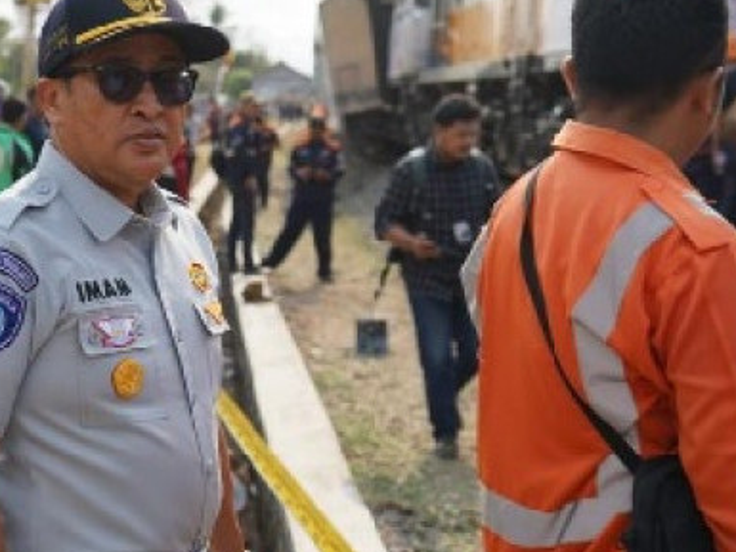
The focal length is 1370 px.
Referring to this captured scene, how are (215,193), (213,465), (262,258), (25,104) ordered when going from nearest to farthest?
(213,465) < (25,104) < (262,258) < (215,193)

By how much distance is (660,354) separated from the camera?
85.4 inches

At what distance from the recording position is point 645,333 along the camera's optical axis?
216 centimetres

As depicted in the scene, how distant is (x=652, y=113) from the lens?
2.34 m

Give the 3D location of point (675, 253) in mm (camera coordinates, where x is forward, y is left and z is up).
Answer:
(2148, -478, 36)

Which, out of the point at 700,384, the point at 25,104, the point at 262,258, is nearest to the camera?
the point at 700,384

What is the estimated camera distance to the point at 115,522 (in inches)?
95.0

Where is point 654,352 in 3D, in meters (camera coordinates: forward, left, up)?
(2.18, -0.45, -0.12)

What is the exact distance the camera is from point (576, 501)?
230cm

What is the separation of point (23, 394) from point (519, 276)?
88 centimetres

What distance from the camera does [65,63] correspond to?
2.62 metres

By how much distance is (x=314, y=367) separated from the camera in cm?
980

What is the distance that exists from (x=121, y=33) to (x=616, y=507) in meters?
1.24

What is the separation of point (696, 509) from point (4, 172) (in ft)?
19.3

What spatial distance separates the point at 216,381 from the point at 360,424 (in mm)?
5314

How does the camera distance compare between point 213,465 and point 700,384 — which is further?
point 213,465

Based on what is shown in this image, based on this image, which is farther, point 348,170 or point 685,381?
point 348,170

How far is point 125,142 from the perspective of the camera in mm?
2605

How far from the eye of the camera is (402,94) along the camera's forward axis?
80.8ft

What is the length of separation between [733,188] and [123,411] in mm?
9234

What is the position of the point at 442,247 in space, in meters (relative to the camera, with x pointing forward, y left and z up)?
(6.99, -0.38, 0.15)

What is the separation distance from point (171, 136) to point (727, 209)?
9.15 meters

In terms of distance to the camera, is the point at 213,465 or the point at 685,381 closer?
the point at 685,381
